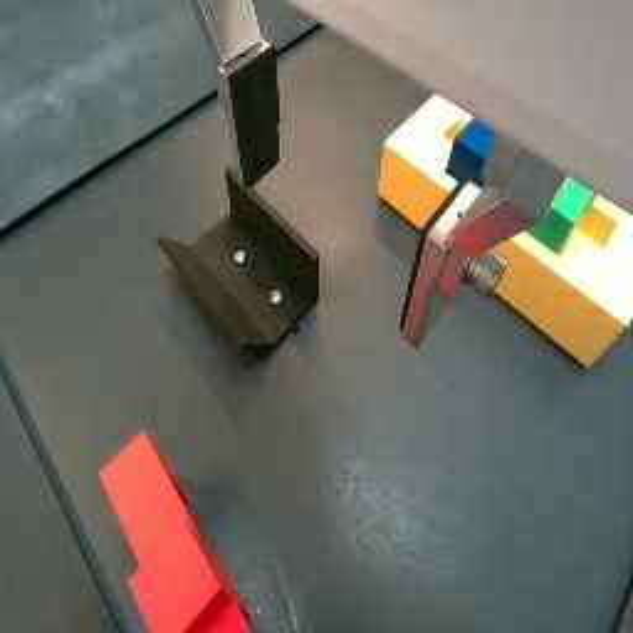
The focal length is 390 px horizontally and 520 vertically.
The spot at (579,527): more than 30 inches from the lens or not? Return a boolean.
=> false
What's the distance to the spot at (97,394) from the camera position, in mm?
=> The spot at (97,394) has a depth from the camera of 321 millimetres.
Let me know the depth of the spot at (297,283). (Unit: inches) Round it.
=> From the viewpoint of this photo, the spot at (297,283) is 14 inches away.
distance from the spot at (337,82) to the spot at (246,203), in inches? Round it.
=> The spot at (337,82) and the spot at (246,203) are 9 inches apart.
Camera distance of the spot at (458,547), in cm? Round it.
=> The distance from the camera to the spot at (458,547) is 27 centimetres.
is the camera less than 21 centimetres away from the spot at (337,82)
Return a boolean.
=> false
